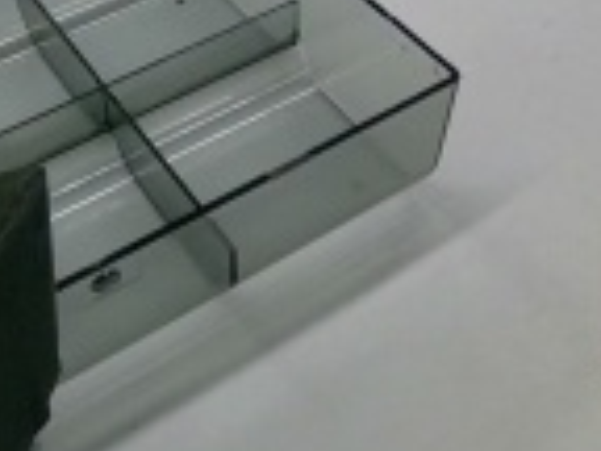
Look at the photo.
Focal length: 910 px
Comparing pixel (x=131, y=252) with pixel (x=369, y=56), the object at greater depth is pixel (x=369, y=56).
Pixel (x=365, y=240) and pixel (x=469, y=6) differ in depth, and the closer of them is pixel (x=365, y=240).
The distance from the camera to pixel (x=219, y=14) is 27.9 cm.
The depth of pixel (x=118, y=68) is 26.5 cm.
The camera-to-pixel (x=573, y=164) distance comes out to 24.9 cm.
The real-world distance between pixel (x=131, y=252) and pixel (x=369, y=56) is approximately 8.8 cm.
